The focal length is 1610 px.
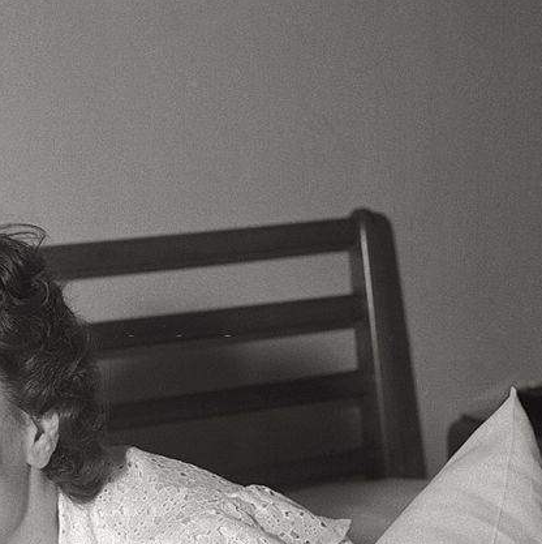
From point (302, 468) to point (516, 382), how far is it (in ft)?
1.97

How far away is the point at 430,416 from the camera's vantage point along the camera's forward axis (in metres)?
3.13

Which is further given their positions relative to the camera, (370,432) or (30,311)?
(370,432)

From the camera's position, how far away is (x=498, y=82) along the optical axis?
3.18 meters

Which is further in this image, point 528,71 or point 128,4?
point 528,71

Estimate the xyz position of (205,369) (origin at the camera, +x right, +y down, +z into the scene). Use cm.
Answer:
(-12, 17, 284)

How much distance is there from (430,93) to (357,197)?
0.85 feet

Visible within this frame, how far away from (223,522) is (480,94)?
189 cm

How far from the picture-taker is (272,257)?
2.83 m

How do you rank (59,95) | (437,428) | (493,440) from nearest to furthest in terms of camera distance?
(493,440), (59,95), (437,428)

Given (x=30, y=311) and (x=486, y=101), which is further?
(x=486, y=101)

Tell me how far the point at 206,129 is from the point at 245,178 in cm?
12

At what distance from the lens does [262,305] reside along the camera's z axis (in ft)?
9.14

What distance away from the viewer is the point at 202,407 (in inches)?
106

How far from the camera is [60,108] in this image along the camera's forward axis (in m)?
2.66

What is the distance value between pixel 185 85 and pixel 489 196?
715 millimetres

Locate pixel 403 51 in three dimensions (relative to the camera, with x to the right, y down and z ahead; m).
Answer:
(0.24, -0.41, 3.05)

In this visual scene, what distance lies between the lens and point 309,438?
116 inches

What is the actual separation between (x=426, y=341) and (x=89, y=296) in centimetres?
72

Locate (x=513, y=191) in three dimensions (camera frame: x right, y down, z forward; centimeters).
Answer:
(47, -16, 322)

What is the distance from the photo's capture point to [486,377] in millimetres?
3182

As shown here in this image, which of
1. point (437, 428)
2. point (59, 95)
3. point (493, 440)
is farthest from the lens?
point (437, 428)

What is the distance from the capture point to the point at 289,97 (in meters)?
2.92
